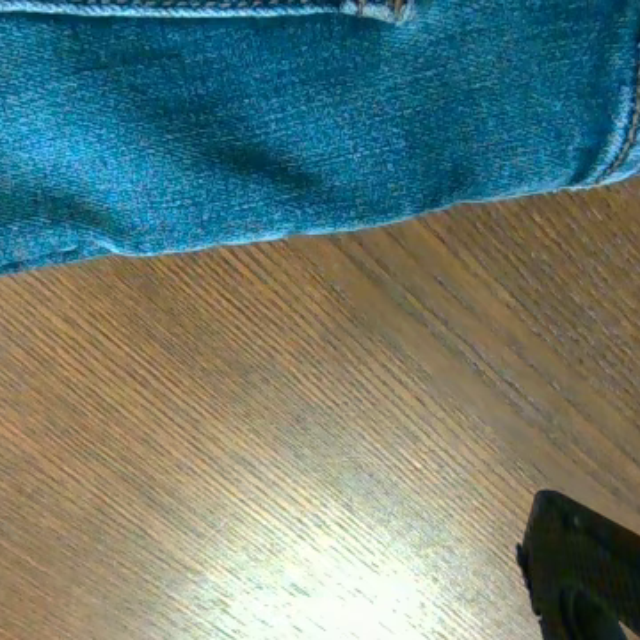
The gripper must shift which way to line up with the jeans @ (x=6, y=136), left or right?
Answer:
The answer is left.
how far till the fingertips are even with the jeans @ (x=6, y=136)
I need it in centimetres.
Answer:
4.7 centimetres or so.
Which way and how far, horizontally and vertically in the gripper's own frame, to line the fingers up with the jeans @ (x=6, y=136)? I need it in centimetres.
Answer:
Shift 4.8 centimetres left and 5.5 centimetres up.
